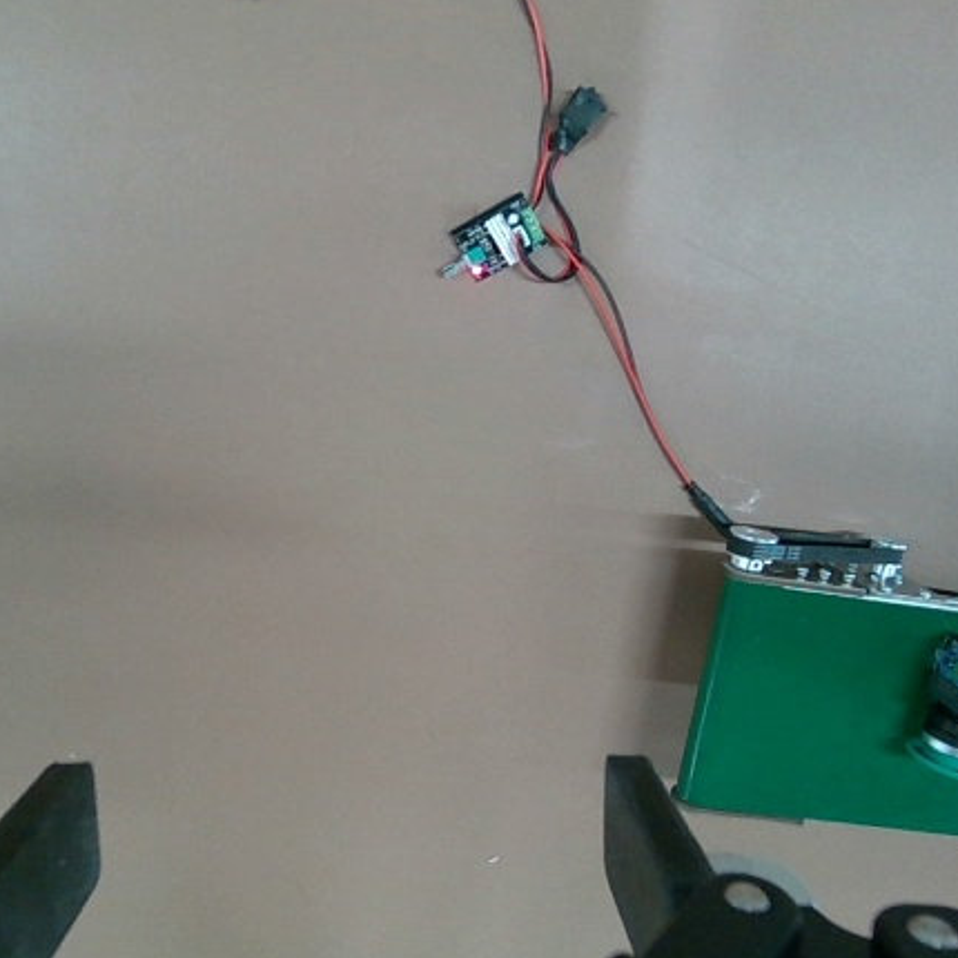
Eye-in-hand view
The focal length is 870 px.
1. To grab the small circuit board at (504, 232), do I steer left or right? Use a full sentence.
To line up with the small circuit board at (504, 232), the gripper must shift right.
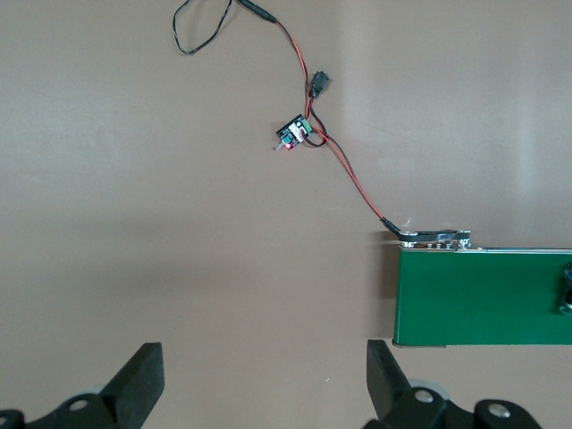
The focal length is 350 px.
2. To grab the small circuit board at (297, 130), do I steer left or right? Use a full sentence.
To line up with the small circuit board at (297, 130), the gripper must shift right.
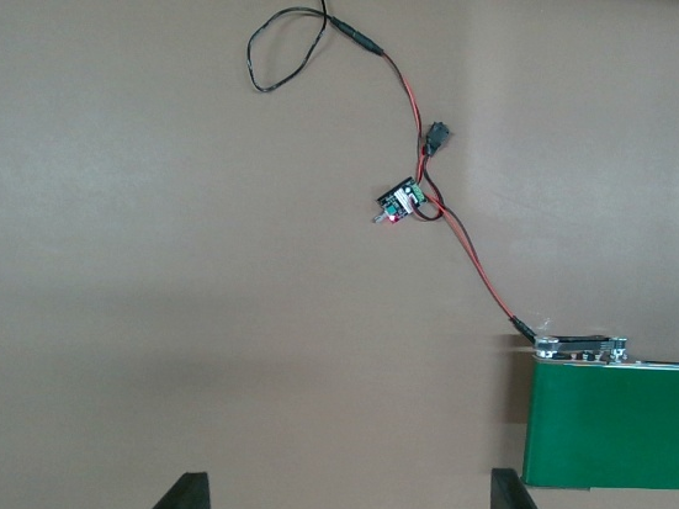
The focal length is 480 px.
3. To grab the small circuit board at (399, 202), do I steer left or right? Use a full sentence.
To line up with the small circuit board at (399, 202), the gripper must shift right.
